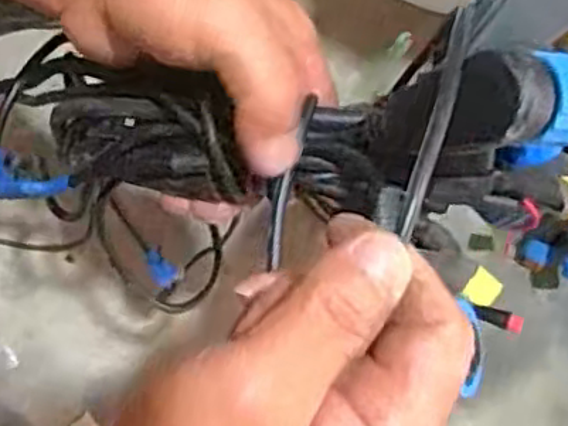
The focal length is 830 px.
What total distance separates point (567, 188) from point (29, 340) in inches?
21.82

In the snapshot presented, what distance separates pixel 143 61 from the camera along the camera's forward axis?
32.3cm

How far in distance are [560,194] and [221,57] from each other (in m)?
0.149

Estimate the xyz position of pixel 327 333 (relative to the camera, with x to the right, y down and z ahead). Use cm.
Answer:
(1.1, 3.1, 22.3)

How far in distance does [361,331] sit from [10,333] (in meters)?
0.597

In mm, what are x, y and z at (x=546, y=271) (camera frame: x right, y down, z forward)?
(239, 52, 800)

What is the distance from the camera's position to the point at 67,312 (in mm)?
756

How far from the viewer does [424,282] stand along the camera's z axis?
0.241 metres

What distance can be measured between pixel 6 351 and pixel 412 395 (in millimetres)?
605

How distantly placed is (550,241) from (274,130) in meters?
0.536

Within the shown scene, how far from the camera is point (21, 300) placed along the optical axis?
0.755 m

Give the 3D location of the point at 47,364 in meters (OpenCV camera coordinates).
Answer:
(-0.219, 0.139, 0.754)

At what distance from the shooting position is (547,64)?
26.4 centimetres

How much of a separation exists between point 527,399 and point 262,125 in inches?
23.11

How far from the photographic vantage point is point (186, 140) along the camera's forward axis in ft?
1.064

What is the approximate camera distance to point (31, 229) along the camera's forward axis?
756 mm

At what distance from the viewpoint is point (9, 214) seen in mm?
755

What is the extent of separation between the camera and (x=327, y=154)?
31.9cm
